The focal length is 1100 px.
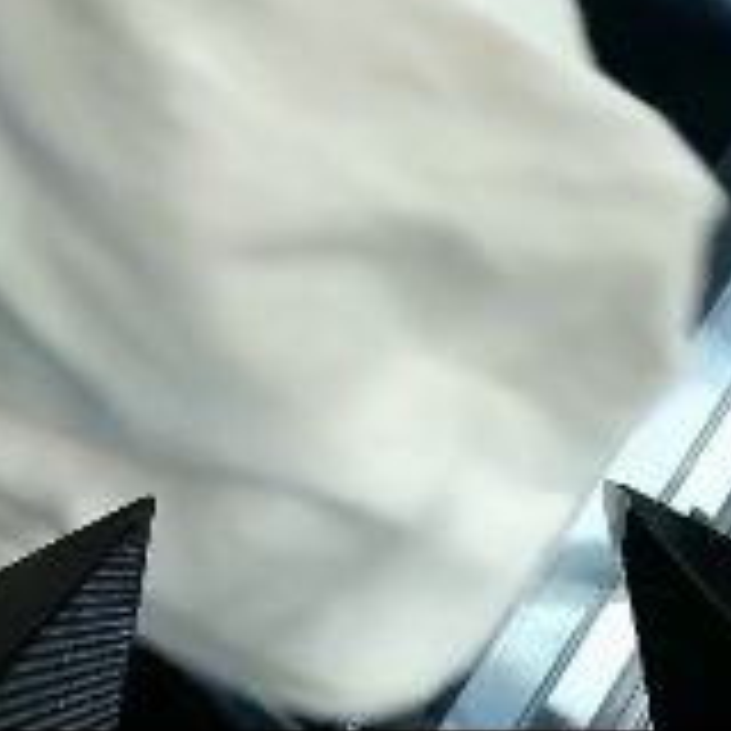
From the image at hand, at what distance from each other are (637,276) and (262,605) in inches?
7.02

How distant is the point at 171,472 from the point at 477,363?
11.2 cm

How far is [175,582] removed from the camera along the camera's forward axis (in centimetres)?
31.2

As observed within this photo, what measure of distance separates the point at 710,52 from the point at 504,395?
0.15 meters

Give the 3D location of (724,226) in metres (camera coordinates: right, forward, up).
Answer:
(0.138, 0.420, 0.054)

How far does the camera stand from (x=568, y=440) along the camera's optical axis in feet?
1.30

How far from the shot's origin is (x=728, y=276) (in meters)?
0.42

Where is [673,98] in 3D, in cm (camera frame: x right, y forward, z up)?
(11.0, 39.1, 9.6)

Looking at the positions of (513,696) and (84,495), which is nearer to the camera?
(84,495)

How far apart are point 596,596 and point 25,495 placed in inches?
8.99

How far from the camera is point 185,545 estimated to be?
12.19 inches

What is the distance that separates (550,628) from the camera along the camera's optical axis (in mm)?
407

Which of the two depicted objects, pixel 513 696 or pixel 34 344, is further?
pixel 513 696

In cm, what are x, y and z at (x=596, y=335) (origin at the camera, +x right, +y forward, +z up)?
(8.2, 39.1, 1.1)

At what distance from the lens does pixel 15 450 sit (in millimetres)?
278

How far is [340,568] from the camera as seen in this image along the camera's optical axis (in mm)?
346

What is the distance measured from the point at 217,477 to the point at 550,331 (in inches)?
5.23

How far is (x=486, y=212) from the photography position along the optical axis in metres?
0.35

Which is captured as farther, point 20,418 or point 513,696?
point 513,696

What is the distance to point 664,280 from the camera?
1.329ft

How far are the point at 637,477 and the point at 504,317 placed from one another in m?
0.10
